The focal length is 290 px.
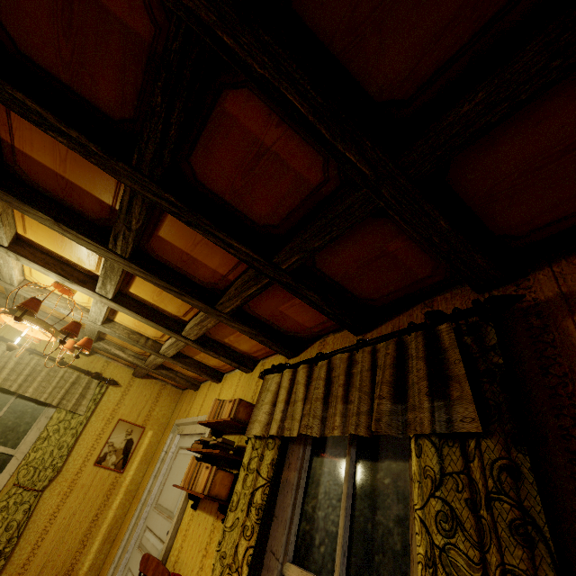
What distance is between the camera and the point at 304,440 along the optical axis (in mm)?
2008

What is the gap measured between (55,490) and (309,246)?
4816 mm

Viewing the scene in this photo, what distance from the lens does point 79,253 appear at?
7.80ft

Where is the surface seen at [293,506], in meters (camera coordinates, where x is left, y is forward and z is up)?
(-0.04, 1.78, -1.35)

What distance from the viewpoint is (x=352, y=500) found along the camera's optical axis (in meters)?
1.54

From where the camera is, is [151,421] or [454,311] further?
[151,421]

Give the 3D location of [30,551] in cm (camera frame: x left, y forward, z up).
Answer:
(310, 346, -316)

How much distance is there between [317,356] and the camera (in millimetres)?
2059

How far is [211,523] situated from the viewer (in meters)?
2.34

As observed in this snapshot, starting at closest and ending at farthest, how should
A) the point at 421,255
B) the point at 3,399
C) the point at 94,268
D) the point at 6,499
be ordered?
1. the point at 421,255
2. the point at 94,268
3. the point at 6,499
4. the point at 3,399

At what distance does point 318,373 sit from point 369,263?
31.3 inches

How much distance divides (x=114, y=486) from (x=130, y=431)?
71 cm

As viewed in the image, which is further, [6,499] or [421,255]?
[6,499]

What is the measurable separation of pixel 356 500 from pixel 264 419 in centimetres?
81

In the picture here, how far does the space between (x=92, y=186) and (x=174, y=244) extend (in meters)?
0.56

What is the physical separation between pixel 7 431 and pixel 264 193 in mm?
4856

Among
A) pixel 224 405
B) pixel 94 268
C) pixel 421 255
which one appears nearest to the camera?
pixel 421 255

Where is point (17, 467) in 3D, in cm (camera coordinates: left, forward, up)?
(343, 365, -228)

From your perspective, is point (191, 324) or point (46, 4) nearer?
point (46, 4)

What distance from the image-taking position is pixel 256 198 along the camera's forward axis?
153 centimetres

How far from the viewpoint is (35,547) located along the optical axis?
11.5 feet

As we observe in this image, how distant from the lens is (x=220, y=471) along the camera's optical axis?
2.25 m

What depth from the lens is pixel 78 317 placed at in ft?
10.5
